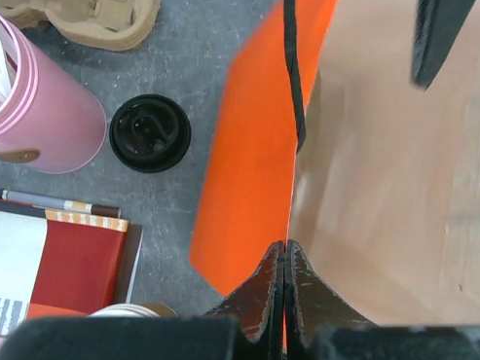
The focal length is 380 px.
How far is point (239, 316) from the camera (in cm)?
7.9
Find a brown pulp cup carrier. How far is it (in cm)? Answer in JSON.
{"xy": [102, 6], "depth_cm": 42.5}
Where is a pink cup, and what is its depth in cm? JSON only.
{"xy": [48, 127], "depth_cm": 33.0}
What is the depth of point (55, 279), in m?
0.404
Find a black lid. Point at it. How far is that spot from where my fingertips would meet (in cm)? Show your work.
Where the fingertips would meet: pixel (284, 247), depth ≈ 14.9 cm
Black lid: pixel (150, 127), depth ≈ 41.6 cm
Forward = object depth - fingertip depth = 41.6 - 14.9 = 26.7 cm
Right of the fingertips ≈ -14.9 cm
Down from the fingertips ≈ -9.7 cm
Total distance = sqrt(forward^2 + right^2 + down^2) = sqrt(26.7^2 + (-14.9)^2 + (-9.7)^2) = 32.1 cm
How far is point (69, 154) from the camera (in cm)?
38.5
